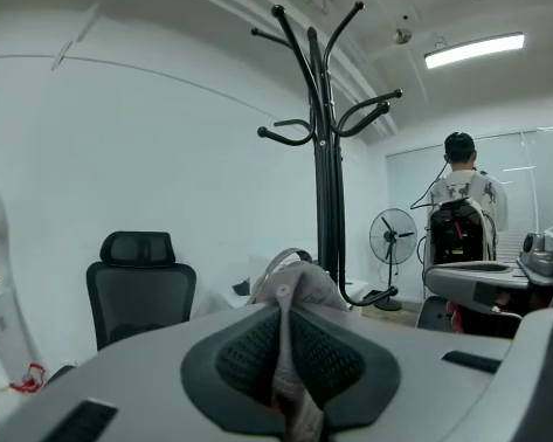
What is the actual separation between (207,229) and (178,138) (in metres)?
0.631

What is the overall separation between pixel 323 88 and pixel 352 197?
2.404m

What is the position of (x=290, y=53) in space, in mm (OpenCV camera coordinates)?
(164, -2192, 1784)

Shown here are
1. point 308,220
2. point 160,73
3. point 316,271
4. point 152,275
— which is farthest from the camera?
point 308,220

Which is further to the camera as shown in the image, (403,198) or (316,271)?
(403,198)

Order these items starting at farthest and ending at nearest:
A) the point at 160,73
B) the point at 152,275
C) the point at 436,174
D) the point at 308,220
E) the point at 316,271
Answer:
the point at 436,174
the point at 308,220
the point at 160,73
the point at 152,275
the point at 316,271

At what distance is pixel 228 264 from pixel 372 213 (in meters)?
2.788

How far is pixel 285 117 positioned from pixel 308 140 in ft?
5.303

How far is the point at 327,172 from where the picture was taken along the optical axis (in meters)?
0.316

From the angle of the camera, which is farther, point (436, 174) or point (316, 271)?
point (436, 174)

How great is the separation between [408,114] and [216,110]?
347.4 centimetres

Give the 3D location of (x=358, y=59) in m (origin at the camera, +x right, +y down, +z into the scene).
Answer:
(1.228, -2.477, 1.970)

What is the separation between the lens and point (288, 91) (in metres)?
1.722

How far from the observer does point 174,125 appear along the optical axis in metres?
0.988

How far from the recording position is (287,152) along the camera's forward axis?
1.665 m

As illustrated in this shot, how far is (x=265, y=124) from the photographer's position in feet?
4.916

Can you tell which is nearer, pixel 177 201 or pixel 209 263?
pixel 177 201

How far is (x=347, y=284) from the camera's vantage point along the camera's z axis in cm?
127.6

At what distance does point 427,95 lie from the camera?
1.970 metres

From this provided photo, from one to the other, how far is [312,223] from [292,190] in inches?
17.36

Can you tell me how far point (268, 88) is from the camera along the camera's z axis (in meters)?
1.533

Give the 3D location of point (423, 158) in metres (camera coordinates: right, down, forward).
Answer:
(2.550, -1.084, 2.430)

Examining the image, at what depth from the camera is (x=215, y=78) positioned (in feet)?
3.818
